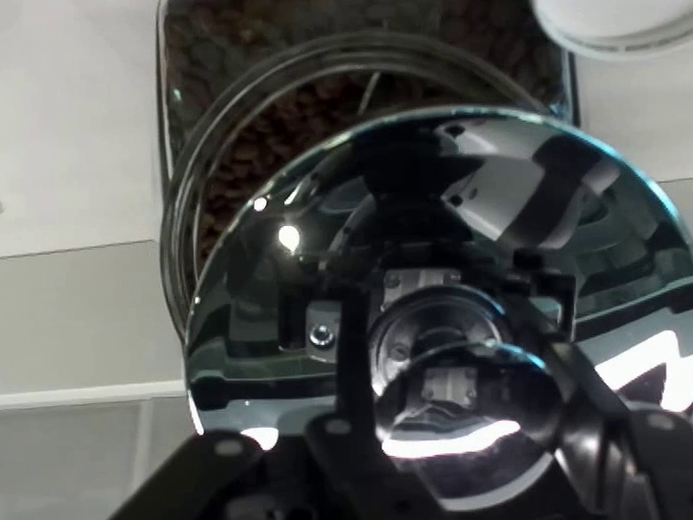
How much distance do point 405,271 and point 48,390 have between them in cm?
32.8

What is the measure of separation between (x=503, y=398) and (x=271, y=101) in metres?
0.11

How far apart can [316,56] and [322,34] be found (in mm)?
16

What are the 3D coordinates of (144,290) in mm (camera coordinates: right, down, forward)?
(-127, 19, 450)

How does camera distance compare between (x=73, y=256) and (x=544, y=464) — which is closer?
(x=544, y=464)

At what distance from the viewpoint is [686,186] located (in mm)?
426

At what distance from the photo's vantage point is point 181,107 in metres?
0.22

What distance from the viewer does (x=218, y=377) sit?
18.3 cm

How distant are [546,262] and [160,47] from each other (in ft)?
0.45

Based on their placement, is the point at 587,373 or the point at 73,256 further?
the point at 73,256

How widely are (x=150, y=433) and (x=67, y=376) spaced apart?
6.5 cm

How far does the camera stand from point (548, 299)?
0.18 m

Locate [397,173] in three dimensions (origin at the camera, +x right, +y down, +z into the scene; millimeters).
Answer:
(12, -20, 170)

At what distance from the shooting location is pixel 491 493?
7.04 inches

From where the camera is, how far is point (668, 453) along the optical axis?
0.370 ft

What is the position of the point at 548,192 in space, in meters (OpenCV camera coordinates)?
(0.048, -0.016, 0.173)

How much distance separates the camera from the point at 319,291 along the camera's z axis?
178mm

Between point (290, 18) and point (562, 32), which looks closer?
point (562, 32)

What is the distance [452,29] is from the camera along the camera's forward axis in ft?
0.70

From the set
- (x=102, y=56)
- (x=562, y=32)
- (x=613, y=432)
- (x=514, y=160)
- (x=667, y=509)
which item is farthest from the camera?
(x=102, y=56)

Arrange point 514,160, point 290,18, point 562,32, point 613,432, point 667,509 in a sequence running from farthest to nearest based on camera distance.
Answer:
point 290,18
point 562,32
point 514,160
point 613,432
point 667,509

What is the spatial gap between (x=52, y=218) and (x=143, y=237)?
5.5cm

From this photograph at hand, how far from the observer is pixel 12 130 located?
37.4cm
